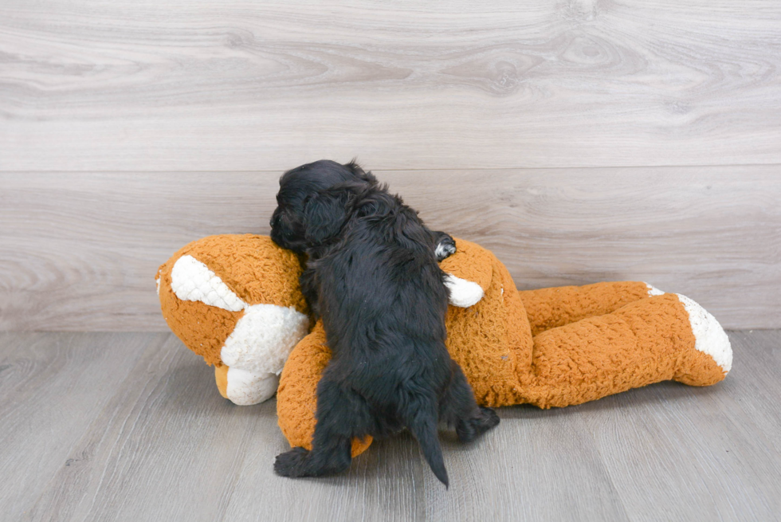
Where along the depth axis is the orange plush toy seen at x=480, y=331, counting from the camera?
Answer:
roughly 0.73 meters
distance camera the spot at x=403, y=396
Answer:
roughly 0.63 meters
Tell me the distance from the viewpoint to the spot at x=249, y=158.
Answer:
roughly 0.84 meters
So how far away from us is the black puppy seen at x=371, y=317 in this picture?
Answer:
roughly 0.65 meters
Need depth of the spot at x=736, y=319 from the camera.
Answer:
roughly 0.90 meters
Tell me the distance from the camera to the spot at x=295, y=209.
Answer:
roughly 0.71 meters
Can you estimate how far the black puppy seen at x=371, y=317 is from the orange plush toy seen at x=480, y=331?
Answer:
roughly 0.13 meters
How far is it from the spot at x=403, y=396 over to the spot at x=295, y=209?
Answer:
roughly 0.20 meters
